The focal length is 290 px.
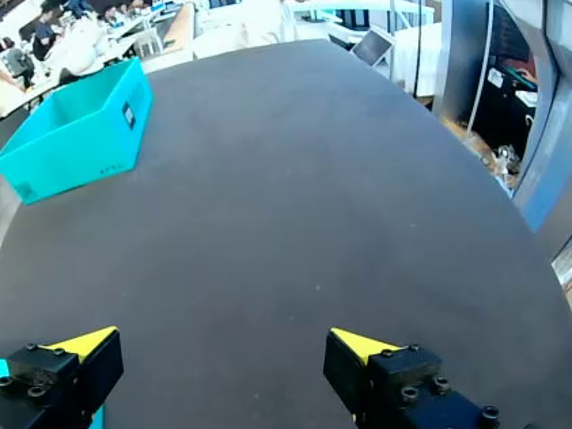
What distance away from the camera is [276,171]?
1.481ft

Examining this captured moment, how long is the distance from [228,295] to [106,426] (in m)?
0.21

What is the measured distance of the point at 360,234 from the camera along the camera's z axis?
14.32 inches

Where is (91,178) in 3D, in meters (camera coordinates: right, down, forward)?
(-0.377, -0.076, 0.469)

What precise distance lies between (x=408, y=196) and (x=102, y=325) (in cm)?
45.4

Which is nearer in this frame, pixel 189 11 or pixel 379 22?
pixel 379 22

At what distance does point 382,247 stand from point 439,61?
198.6cm

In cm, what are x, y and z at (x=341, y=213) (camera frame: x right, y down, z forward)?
(7.6, -0.1, 38.7)

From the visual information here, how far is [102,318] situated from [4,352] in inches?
8.01

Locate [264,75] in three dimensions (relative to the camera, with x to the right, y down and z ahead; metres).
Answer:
(-0.046, -0.388, 0.737)

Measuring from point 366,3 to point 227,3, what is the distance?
3346mm

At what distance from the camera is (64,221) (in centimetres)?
40.6

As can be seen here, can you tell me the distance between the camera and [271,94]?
2.120 feet

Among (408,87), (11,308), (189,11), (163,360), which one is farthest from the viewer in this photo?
(189,11)

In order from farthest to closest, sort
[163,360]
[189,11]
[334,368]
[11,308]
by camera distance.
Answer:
[189,11]
[11,308]
[163,360]
[334,368]

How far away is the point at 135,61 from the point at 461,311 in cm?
84.1

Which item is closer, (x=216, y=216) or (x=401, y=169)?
(x=216, y=216)

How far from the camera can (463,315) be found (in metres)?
0.28

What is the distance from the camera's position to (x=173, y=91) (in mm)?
730

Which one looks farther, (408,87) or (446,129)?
(408,87)

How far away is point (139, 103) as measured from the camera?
581 mm

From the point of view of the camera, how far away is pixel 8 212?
162.7cm

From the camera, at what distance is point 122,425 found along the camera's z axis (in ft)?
0.67
